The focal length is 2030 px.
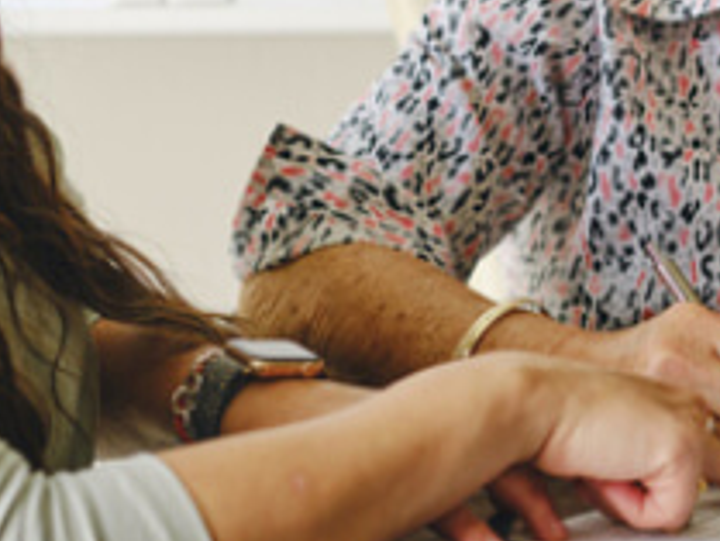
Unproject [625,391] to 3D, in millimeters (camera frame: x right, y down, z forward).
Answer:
(118, 54, 903)

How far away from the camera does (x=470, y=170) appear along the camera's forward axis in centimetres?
152

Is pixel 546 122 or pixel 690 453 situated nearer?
pixel 690 453

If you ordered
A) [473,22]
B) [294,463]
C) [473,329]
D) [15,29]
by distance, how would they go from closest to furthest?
[294,463] → [473,329] → [473,22] → [15,29]

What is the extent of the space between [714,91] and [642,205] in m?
0.10

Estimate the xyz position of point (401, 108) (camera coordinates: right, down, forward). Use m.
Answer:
(0.03, -0.12, 1.52)

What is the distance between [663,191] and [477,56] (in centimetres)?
18

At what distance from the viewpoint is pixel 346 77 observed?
2194 millimetres

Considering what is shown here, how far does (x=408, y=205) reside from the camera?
57.6 inches

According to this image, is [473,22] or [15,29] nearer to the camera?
[473,22]

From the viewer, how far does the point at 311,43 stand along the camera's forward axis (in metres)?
2.18

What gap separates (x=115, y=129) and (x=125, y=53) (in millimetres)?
81

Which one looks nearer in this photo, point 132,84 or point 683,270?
point 683,270

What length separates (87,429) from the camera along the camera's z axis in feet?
3.63

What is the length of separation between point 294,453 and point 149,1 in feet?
4.43

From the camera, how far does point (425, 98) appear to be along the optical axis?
152cm

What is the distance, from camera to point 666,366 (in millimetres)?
1084

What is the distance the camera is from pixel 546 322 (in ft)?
4.12

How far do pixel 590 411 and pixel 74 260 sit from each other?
38 cm

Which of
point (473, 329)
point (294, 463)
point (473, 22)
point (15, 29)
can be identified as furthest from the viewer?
point (15, 29)

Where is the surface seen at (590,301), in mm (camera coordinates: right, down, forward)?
(182, 25, 1598)

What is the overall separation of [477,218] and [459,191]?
44 mm

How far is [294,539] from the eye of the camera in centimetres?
78
